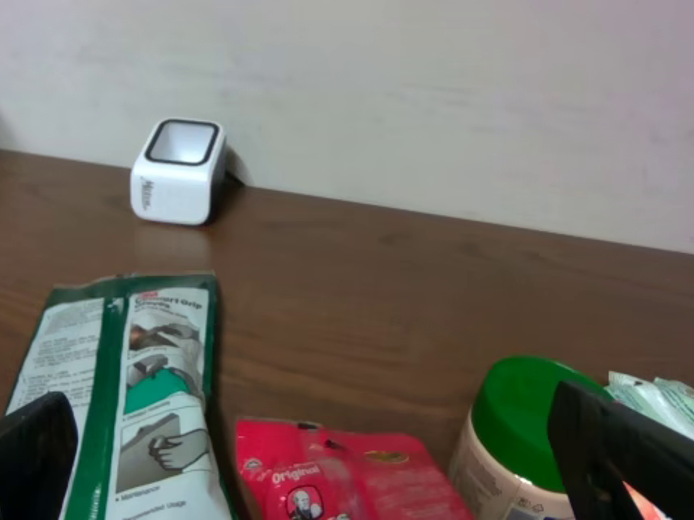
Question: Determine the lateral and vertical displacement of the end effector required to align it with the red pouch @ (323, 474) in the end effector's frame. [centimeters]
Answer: right: 0.9cm / down: 12.1cm

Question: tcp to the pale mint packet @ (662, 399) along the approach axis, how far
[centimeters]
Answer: about 15.0cm

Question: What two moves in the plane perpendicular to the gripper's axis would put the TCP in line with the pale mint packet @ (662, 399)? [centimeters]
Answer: right: 21.7cm / down: 12.4cm

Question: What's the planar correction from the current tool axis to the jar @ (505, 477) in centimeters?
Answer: right: 9.3cm / down: 11.1cm

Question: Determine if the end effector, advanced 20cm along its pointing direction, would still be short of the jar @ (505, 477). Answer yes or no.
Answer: no

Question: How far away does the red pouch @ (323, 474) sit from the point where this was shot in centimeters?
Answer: about 23.0cm

